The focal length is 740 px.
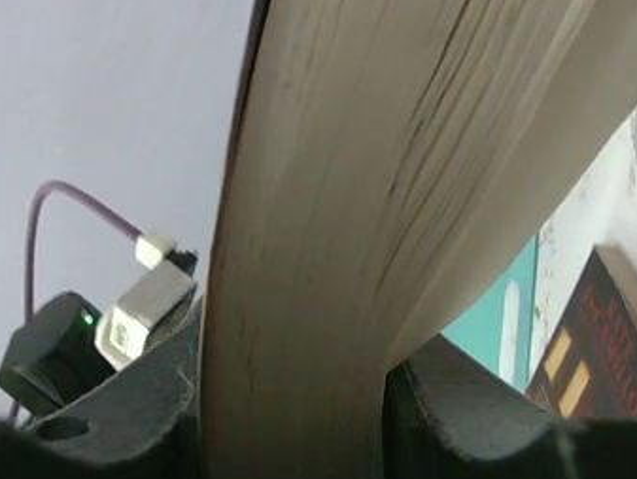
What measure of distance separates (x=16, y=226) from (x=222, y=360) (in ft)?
2.659

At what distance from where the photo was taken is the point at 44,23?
738 mm

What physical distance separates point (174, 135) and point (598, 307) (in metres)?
0.512

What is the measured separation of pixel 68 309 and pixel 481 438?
0.414 meters

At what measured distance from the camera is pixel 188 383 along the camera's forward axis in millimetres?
89

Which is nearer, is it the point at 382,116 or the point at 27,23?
the point at 382,116

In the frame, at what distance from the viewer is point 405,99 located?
0.076 meters

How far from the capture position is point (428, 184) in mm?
80

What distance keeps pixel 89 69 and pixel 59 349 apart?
0.421 metres

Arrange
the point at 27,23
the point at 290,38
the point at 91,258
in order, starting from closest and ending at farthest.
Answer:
the point at 290,38 < the point at 27,23 < the point at 91,258

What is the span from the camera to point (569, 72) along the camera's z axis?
3.06 inches

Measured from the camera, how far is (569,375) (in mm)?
462

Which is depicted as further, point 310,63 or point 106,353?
point 106,353

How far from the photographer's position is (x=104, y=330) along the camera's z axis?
406 millimetres

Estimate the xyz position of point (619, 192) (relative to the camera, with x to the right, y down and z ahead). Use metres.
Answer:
(0.187, -0.030, 0.457)

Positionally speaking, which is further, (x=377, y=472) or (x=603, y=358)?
(x=603, y=358)

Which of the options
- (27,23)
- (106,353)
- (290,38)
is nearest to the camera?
(290,38)

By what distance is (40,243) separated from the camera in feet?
2.736

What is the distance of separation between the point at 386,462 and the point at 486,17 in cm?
5.3

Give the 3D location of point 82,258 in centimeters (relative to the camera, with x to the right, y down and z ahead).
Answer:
(-27.0, 2.1, 85.0)

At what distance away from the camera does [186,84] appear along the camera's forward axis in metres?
0.783

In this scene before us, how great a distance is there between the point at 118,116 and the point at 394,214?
2.469 feet

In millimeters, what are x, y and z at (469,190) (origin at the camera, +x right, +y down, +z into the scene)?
(17, -6, 81)
